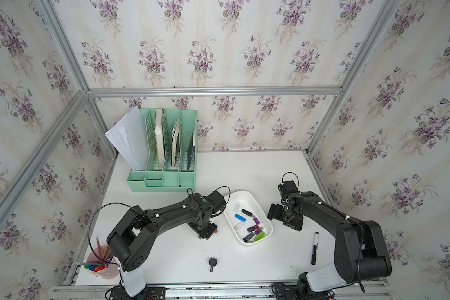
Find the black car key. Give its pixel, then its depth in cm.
(212, 262), 79.5 cm
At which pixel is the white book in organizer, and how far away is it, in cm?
(158, 130), 94.1 cm
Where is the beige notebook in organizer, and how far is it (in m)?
(175, 147), 1.043 m
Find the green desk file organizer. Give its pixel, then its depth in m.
(172, 133), 1.008 m
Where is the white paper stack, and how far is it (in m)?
(128, 135), 0.965 m
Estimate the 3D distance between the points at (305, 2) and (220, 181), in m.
0.805
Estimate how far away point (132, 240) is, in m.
0.494
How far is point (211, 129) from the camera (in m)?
1.171
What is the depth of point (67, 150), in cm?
87.0
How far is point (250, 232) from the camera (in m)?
0.905
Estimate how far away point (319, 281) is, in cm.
60.6
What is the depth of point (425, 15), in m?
0.644
